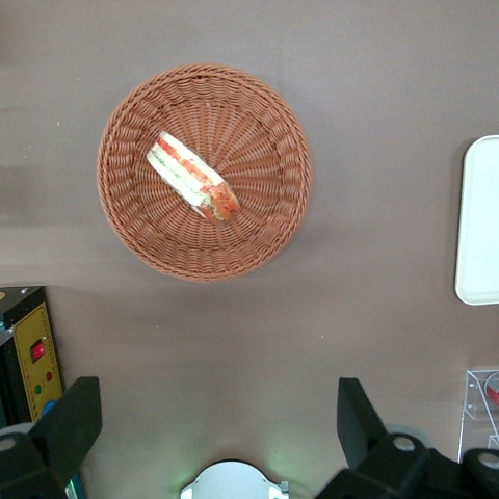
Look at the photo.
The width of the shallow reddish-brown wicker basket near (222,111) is 29.1cm.
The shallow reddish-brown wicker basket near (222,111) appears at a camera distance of 57.2cm.
